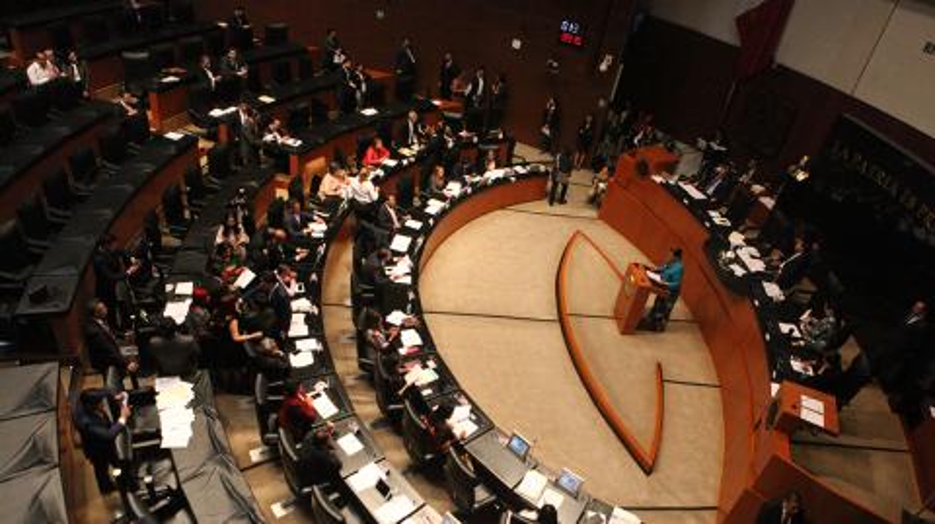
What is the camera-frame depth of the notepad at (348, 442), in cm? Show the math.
Opposite edges: (341, 435), (356, 453)
Real span across the view ≈ 24.7 cm
Span in pixels = √((356 − 341)² + (453 − 435)²) = 23 px
Focal length ≈ 660 px
Depth = focal length × real span / span in pixels = 660 × 24.7 / 23 = 708.8 cm
